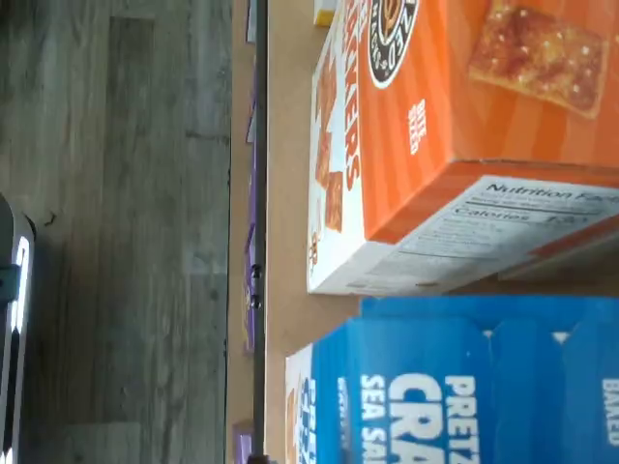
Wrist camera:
(1) What's the extra depth of the surface at <471, 246> beyond the surface at <489, 103>?
Solution: Something like 68 mm.
(2) Depth of the surface at <254, 269> from the viewer?
Solution: 380 mm.
(3) Which is closest to the camera between the surface at <590, 279> and the surface at <553, 218>?
Solution: The surface at <553, 218> is nearer the lens.
